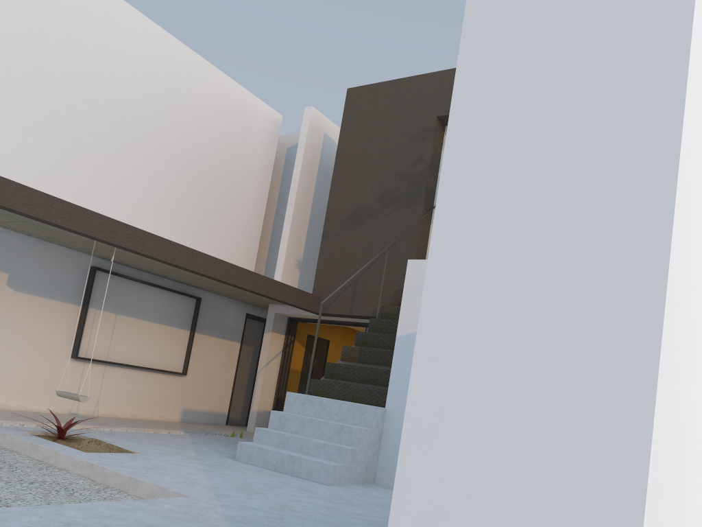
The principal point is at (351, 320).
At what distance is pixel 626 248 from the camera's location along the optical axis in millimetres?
1128

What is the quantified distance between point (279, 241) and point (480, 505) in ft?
35.5

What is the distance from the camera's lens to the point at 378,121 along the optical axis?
9.46 meters

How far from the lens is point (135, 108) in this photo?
879 centimetres

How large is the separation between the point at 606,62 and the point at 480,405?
74 cm

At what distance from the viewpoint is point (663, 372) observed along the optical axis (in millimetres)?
1113

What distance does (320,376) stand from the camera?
11507 millimetres

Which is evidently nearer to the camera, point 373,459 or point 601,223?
point 601,223

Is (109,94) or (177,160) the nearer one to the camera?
(109,94)

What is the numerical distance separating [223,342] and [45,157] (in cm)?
405

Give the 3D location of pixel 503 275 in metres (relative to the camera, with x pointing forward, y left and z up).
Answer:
(1.25, -0.32, 0.09)

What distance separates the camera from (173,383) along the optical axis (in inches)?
380

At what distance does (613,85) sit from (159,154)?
892cm

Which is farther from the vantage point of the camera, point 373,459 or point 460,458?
point 373,459

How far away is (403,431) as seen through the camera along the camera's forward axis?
1311 millimetres

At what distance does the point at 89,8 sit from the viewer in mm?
8116

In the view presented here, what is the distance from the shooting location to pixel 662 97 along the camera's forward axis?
1.14m

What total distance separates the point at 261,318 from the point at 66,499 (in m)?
7.65

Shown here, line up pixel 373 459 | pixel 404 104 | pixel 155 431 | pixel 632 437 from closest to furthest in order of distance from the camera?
pixel 632 437
pixel 373 459
pixel 155 431
pixel 404 104

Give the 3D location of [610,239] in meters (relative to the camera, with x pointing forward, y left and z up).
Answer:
(1.15, -0.49, 0.15)

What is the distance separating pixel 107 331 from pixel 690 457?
8.26 m

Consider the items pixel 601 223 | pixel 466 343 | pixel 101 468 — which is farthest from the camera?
pixel 101 468

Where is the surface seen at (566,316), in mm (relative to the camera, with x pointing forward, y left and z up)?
(1165, -415, 8)
